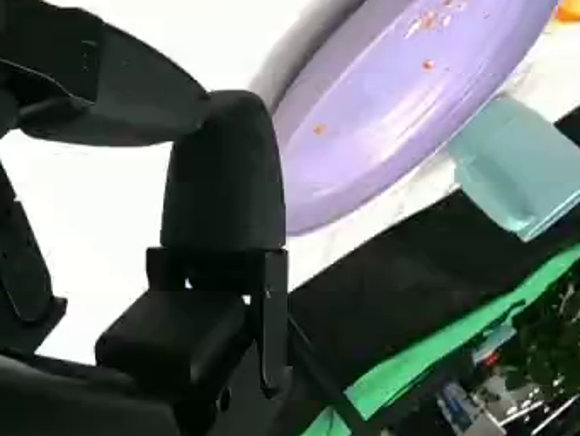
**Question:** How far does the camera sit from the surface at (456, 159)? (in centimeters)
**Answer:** 55.2 centimeters.

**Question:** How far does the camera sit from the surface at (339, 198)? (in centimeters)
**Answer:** 43.2 centimeters.

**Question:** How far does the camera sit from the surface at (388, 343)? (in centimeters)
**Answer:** 92.8 centimeters.

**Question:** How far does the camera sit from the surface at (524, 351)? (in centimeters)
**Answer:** 431.2 centimeters.

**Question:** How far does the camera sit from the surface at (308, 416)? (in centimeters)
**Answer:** 85.1 centimeters.

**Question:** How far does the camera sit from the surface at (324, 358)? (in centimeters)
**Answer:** 89.0 centimeters.

